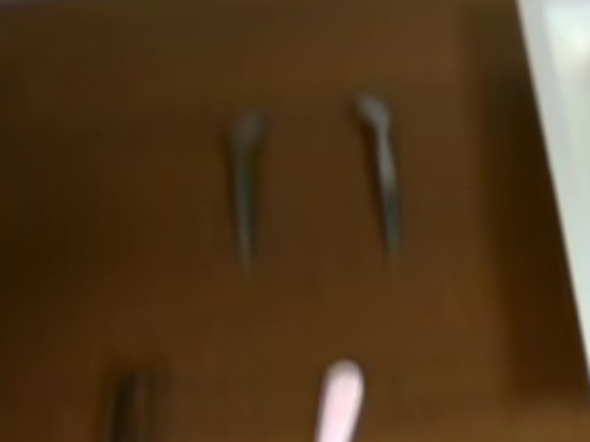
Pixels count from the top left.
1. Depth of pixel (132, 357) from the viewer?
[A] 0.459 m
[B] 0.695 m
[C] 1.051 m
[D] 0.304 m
[A]
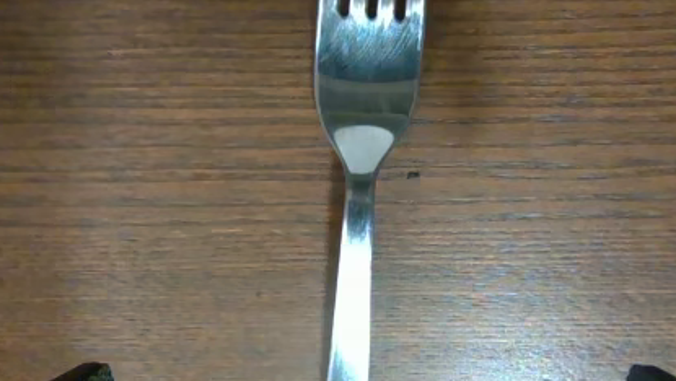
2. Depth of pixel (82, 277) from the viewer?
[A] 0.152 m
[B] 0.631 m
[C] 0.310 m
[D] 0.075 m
[A]
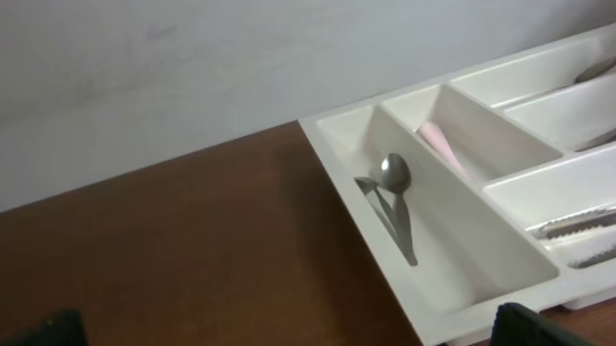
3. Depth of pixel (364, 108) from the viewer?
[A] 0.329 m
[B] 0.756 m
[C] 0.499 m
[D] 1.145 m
[C]
